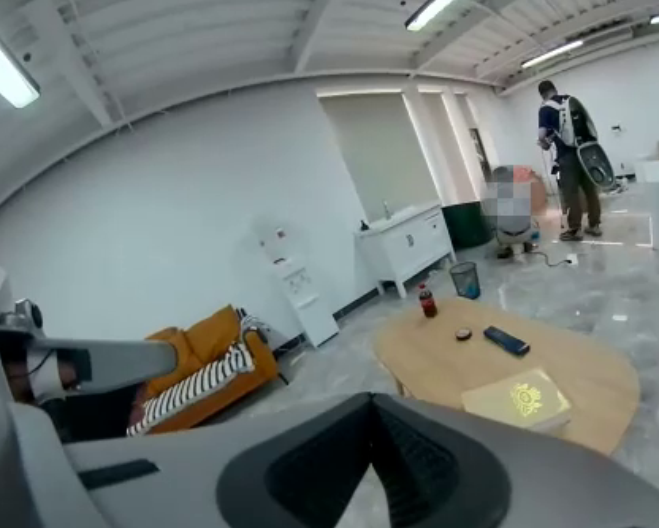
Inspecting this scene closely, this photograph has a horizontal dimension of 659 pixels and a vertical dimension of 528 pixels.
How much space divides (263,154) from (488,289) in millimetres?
2538

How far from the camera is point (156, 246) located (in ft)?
6.68

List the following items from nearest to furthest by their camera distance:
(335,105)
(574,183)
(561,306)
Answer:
(561,306) < (574,183) < (335,105)

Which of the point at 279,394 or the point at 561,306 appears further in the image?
the point at 279,394

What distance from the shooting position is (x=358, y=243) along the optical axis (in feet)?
9.06

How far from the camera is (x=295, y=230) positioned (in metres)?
2.51

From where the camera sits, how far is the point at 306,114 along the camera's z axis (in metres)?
2.58

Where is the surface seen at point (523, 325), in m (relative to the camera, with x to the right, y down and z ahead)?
(0.654, 0.207, 0.632)

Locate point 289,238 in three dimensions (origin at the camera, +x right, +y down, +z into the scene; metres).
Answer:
(-0.385, -0.240, 2.305)

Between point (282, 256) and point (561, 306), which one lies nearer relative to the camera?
point (561, 306)

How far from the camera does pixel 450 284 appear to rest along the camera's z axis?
2193 millimetres

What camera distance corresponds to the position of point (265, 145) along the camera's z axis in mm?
2415

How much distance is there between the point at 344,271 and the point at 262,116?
75.73 inches

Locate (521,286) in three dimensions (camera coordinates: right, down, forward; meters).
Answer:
(1.549, 0.163, 1.551)

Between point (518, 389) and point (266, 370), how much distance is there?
1696 millimetres

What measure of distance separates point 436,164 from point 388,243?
2.00m

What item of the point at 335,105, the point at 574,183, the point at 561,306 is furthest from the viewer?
the point at 335,105

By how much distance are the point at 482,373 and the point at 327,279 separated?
212.2cm

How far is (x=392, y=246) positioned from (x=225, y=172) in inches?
70.92

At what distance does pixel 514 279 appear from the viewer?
169.8 cm

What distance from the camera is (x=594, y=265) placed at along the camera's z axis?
3.983 feet

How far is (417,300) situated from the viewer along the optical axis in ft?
7.25
